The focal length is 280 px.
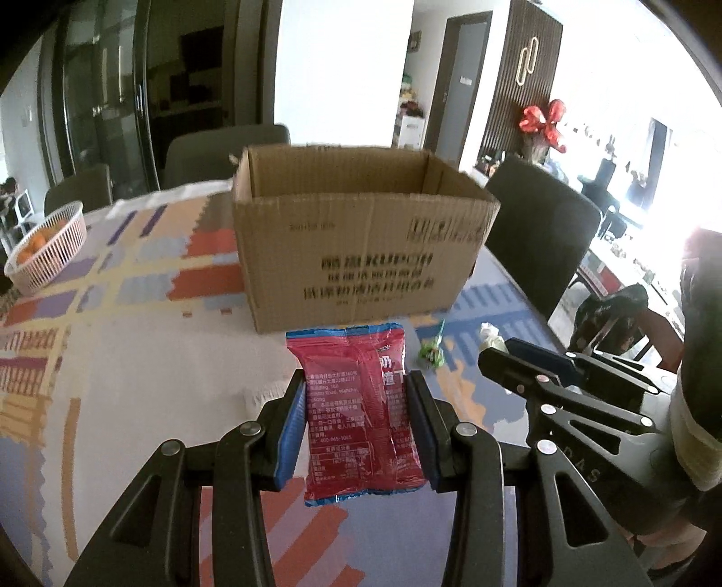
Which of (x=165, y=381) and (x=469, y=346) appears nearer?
(x=165, y=381)

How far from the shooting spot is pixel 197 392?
22.0cm

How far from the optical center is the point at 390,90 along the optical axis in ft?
3.413

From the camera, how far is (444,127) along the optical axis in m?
2.831

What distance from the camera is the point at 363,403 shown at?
109 millimetres

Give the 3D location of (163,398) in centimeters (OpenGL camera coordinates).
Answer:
(-18.7, -8.7, -20.8)

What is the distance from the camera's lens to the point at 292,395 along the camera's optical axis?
0.097 metres

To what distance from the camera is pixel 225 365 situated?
0.805 feet

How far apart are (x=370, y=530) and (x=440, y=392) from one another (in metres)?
0.145

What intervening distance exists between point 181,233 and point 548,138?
8.958ft

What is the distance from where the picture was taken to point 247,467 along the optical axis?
60mm

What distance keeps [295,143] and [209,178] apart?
71.5 centimetres

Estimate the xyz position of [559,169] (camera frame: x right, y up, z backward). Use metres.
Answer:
(2.382, 1.624, -2.327)

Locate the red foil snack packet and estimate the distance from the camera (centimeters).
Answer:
[361, 411], 10.8 centimeters

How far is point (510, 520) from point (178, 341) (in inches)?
14.65

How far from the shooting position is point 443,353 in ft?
0.934

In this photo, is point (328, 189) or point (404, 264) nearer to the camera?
point (404, 264)

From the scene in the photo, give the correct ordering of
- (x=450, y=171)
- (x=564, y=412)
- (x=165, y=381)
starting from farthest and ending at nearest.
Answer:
(x=450, y=171) > (x=165, y=381) > (x=564, y=412)
